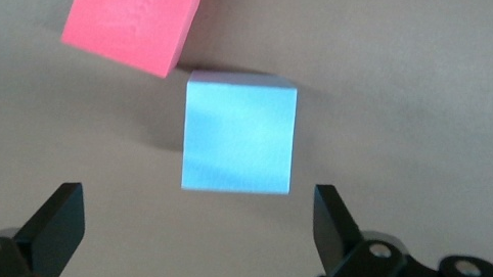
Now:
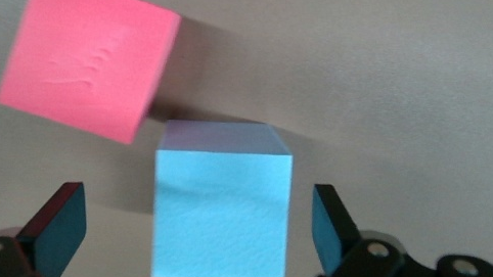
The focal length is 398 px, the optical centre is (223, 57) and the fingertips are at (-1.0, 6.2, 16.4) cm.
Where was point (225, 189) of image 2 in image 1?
[242, 116]
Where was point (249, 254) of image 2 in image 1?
[260, 170]
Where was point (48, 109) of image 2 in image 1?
[101, 47]
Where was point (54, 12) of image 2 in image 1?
out of view
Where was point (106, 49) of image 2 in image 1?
[148, 0]
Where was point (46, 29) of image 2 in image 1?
out of view
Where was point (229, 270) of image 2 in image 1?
[244, 183]
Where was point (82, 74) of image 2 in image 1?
[128, 19]
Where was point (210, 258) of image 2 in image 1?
[228, 173]
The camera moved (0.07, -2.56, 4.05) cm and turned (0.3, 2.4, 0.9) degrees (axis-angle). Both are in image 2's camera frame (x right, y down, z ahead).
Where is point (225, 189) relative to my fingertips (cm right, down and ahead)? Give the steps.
Same point in image 1: (242, 116)
Lens distortion: small
Without the rotation = (242, 116) rotated by (-0.3, -2.4, -0.9) degrees = (226, 118)
Shift in y = 118 - 189 = -71 px
Pixels from centre = 118 - 57 = 61 px
Depth = (focal length · move down - pixels from centre · move ahead) / shift = (398 · (-2.56) - 61 · 4.05) / (-71) = (-1018.88 - 247.05) / (-71) = -1265.93 / (-71) = 17.8 cm
Right of the camera = (x - centre x) · depth / focal length = (225 - 223) · 17.8 / 398 = 0.1 cm
Down from the camera = (y - centre y) · depth / focal length = (189 - 57) · 17.8 / 398 = 5.9 cm
Offset = (right, down, depth) - fingertips = (0.1, 5.9, 17.8) - (-1.0, 6.2, 16.4) = (1.1, -0.3, 1.4) cm
Would closing now pinch that exact spot? maybe
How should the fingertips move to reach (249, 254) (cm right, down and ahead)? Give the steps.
Same point in image 1: (260, 170)
Lens distortion: small
Without the rotation = (260, 170) rotated by (-0.3, -2.4, -0.9) degrees = (245, 171)
Shift in y = 171 - 254 = -83 px
Pixels from centre = 171 - 57 = 114 px
Depth = (focal length · move down - pixels from centre · move ahead) / shift = (398 · (-2.56) - 114 · 4.05) / (-83) = (-1018.88 - 461.7) / (-83) = -1480.58 / (-83) = 17.8 cm
Right of the camera = (x - centre x) · depth / focal length = (249 - 223) · 17.8 / 398 = 1.2 cm
Down from the camera = (y - centre y) · depth / focal length = (254 - 57) · 17.8 / 398 = 8.8 cm
Offset = (right, down, depth) - fingertips = (1.2, 8.8, 17.8) - (-1.0, 6.2, 16.4) = (2.2, 2.6, 1.4) cm
Would closing now pinch that exact spot? no
